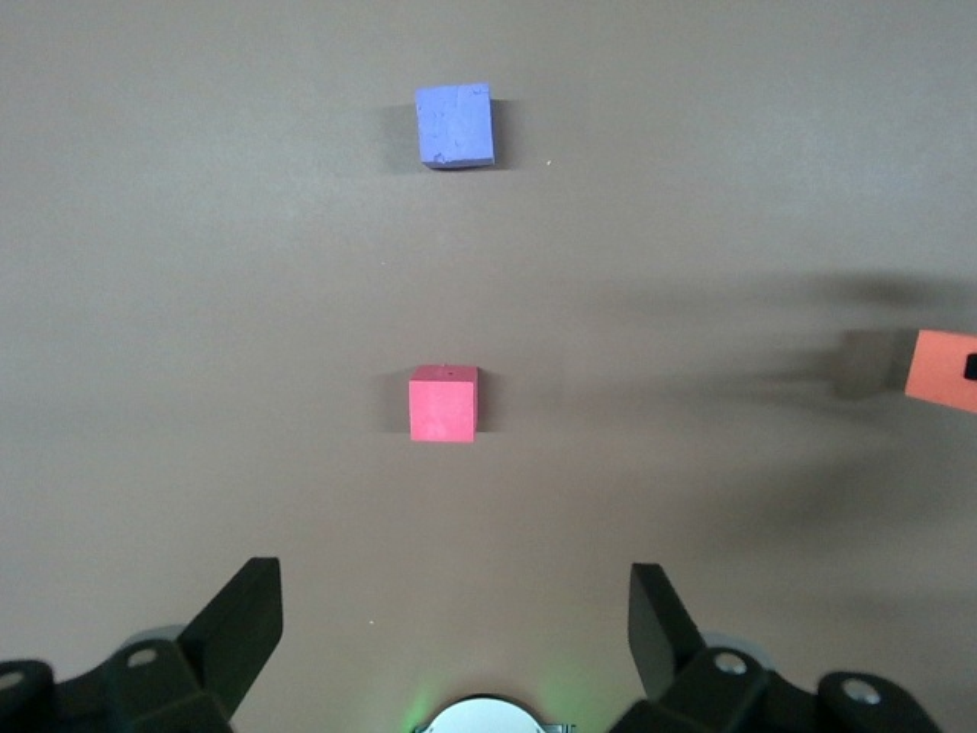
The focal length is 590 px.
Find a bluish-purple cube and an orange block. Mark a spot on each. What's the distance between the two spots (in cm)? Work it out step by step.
Bluish-purple cube: at (452, 113), depth ~ 48.8 cm
Orange block: at (944, 359), depth ~ 50.7 cm
Offset across the image ~ 47.0 cm
Depth offset = 50.7 - 48.8 = 1.9 cm
Straight-line distance = sqrt(offset across the image**2 + depth offset**2) = sqrt(47.0**2 + 1.9**2) = 47.0 cm
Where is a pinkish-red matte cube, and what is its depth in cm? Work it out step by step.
Location: (443, 388)
Opposite edges: (443, 365), (443, 440)
Size in the image = 440 - 365 = 75 px
Physical size ~ 7.3 cm
Depth = focal length * physical size / size in the image = 590 * 7.3 / 75 = 57.4 cm
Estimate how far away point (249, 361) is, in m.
0.603
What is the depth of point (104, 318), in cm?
59.6
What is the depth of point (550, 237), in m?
0.565
